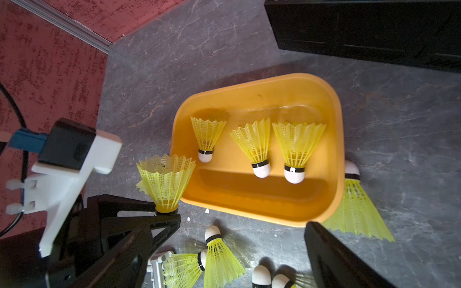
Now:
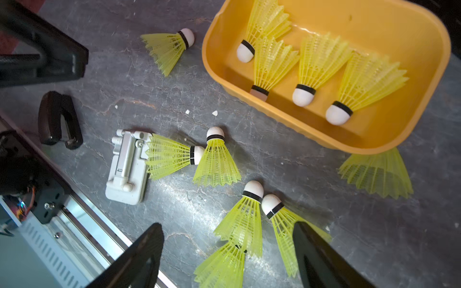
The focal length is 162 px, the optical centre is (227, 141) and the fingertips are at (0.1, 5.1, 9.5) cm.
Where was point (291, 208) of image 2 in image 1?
[303, 281]
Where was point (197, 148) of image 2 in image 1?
[203, 253]
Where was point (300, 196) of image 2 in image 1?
[306, 264]
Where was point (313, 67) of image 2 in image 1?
[249, 150]
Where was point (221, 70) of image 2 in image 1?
[195, 176]
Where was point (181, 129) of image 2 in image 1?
[189, 236]
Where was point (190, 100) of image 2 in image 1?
[187, 208]
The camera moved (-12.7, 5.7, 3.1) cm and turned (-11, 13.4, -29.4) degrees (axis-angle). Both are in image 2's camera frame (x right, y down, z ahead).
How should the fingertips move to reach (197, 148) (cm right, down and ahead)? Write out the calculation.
Match in image 1: (203, 253)
Lens distortion: small
With the camera's turn undone = (203, 253) rotated by (11, -13.4, 29.4) degrees = (122, 187)
Shift in x = 122 - 197 = -75 px
Pixels from centre = 122 - 227 = -105 px
Depth = (focal length * move right - pixels from centre * move ahead) / shift = (162 * (-12.7) - (-105) * 3.1) / (-75) = (-2057.4 - (-325.5)) / (-75) = -1731.9 / (-75) = 23.1 cm
Right of the camera = (x - centre x) * depth / focal length = (197 - 227) * 23.1 / 162 = -4.3 cm
Down from the camera = (y - centre y) * depth / focal length = (148 - 141) * 23.1 / 162 = 1.0 cm
Offset = (right, down, depth) - fingertips = (-4.3, 1.0, 23.1) - (0.1, 5.1, 9.5) = (-4.4, -4.1, 13.6) cm
Is that point where the fingertips would close? no
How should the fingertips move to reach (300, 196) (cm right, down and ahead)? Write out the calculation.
Match in image 1: (306, 264)
Lens distortion: small
With the camera's turn undone = (306, 264) rotated by (11, -13.4, 29.4) degrees = (207, 228)
Shift in x = 207 - 300 = -93 px
Pixels from centre = 207 - 227 = -20 px
Depth = (focal length * move right - pixels from centre * move ahead) / shift = (162 * (-12.7) - (-20) * 3.1) / (-93) = (-2057.4 - (-62)) / (-93) = -1995.4 / (-93) = 21.5 cm
Right of the camera: about 9.7 cm
Down from the camera: about 6.9 cm
Offset = (right, down, depth) - fingertips = (9.7, 6.9, 21.5) - (0.1, 5.1, 9.5) = (9.6, 1.8, 12.0) cm
Is that point where the fingertips would close? no
